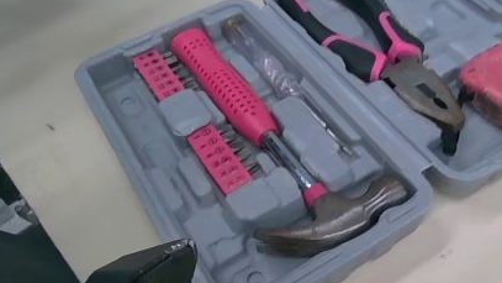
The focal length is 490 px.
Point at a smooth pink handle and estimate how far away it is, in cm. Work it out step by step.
Location: (232, 94)
Opposite edges: (211, 97), (239, 75)
Size in the image = sqrt((239 - 211)^2 + (97 - 75)^2) = 36 px
Actual size: about 2.1 cm
Depth = focal length * actual size / size in the image = 490 * 2.1 / 36 = 28.6 cm
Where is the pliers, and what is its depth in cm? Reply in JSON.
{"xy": [418, 87], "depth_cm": 27.7}
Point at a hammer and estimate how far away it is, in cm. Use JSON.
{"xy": [342, 218], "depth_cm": 23.2}
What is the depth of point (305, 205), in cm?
24.3
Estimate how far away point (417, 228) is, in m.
0.246
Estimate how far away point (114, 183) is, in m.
0.273
